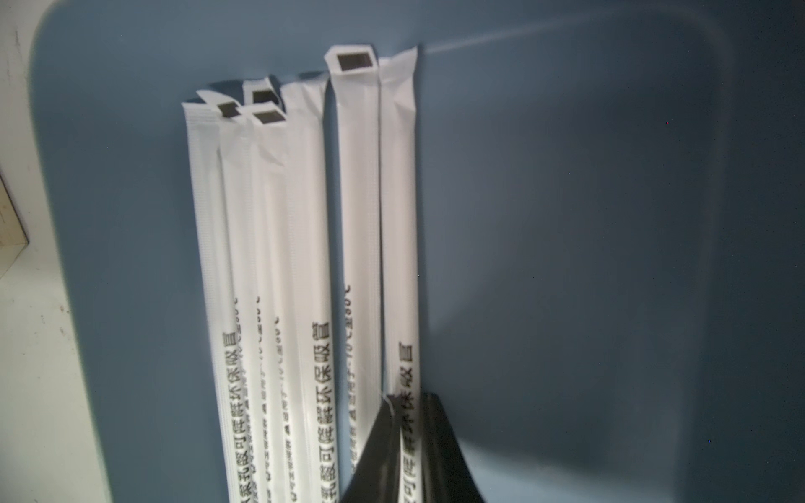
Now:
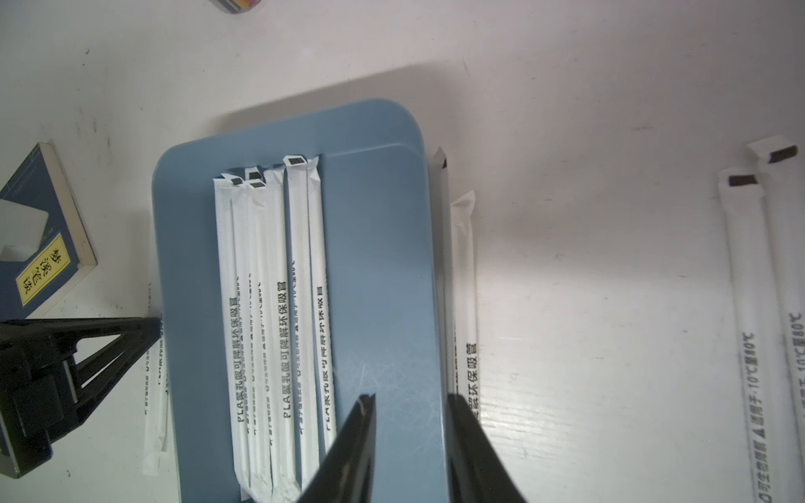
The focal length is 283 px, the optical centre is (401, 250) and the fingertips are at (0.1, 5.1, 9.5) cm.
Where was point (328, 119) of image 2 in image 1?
out of view
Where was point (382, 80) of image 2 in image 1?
out of view
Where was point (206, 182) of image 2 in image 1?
[170, 108]
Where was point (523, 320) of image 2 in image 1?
out of view
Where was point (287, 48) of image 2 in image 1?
out of view
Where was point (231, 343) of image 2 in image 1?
[228, 408]
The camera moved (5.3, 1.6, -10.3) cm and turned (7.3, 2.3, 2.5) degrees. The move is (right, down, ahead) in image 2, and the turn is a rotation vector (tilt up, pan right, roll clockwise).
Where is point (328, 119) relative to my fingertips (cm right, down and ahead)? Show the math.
Same point in image 1: out of view, so can't triangulate
Depth ≈ 15.0 cm
Right of the camera ≈ -3.9 cm
Down from the camera ≈ -6.5 cm
From the fingertips = (right, down, depth) - fingertips = (-3.9, -6.5, 15.0) - (0.1, 5.1, 9.5) = (-4.0, -11.6, 5.5) cm
Is that point where the fingertips would close? no
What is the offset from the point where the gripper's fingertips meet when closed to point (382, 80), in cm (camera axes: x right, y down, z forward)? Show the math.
Same point in image 1: out of view, so can't triangulate
Depth ≈ 17.3 cm
Right of the camera ≈ -1.2 cm
Down from the camera ≈ -9.8 cm
From the fingertips = (right, down, depth) - fingertips = (-1.2, -9.8, 17.3) - (0.1, 5.1, 9.5) = (-1.3, -14.9, 7.8) cm
Is that point where the fingertips would close? no
